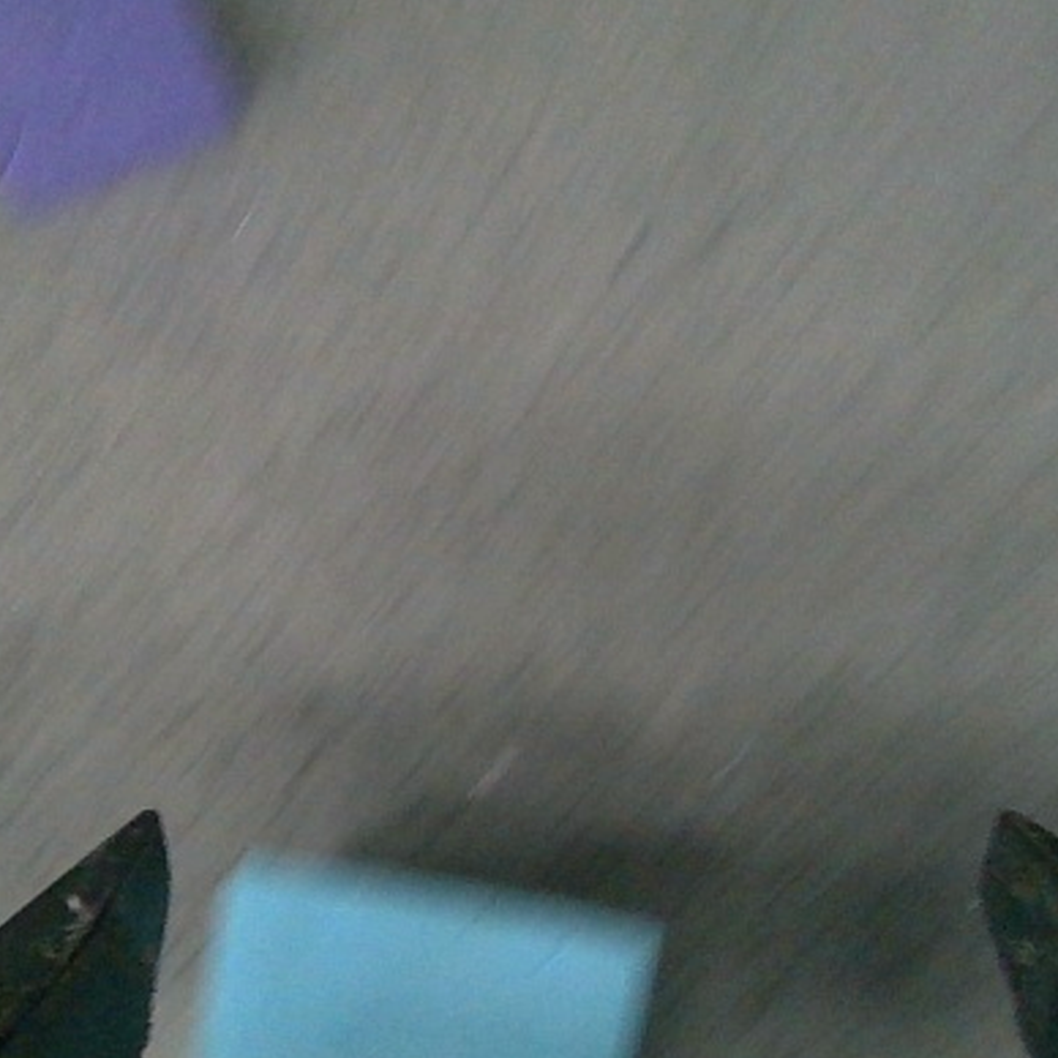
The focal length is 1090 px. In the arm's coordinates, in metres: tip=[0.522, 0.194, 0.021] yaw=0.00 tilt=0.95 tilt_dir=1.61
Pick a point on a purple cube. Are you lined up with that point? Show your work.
Purple cube: pixel (64, 47)
Spot straight below the gripper: (545, 920)
Gap right in the image ≈ -0.098 m
Gap up in the image ≈ 0.178 m
Image right, in the arm's axes = (cos(yaw), sin(yaw)) = (cos(0.00), sin(0.00)) = (1.000, 0.000)
Image up, in the arm's axes = (-sin(yaw), cos(yaw)) = (0.000, 1.000)
Move = gap right × image right + gap up × image up = -0.098 × (1.000, 0.000) + 0.178 × (0.000, 1.000) = (-0.098, 0.178) m
Goal = tip + move = (0.522, 0.194) + (-0.098, 0.178) = (0.424, 0.372) m
Distance to move = √((-0.098)² + 0.178²) = 0.203 m
Lined up (within 0.02 m)? 0.203 ≥ 0.02, so no
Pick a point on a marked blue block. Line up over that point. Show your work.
Marked blue block: pixel (421, 1043)
Spot straight below the gripper: (545, 920)
Gap right in the image ≈ -0.016 m
Gap up in the image ≈ -0.015 m
Image right, in the arm's axes = (cos(yaw), sin(yaw)) = (cos(0.00), sin(0.00)) = (1.000, 0.000)
Image up, in the arm's axes = (-sin(yaw), cos(yaw)) = (0.000, 1.000)
Move = gap right × image right + gap up × image up = -0.016 × (1.000, 0.000) + (-0.015) × (0.000, 1.000) = (-0.016, -0.015) m
Goal = tip + move = (0.522, 0.194) + (-0.016, -0.015) = (0.506, 0.179) m
Distance to move = √((-0.016)² + (-0.015)²) = 0.022 m
Lined up before the move (within 0.02 m)? 0.022 ≥ 0.02, so no
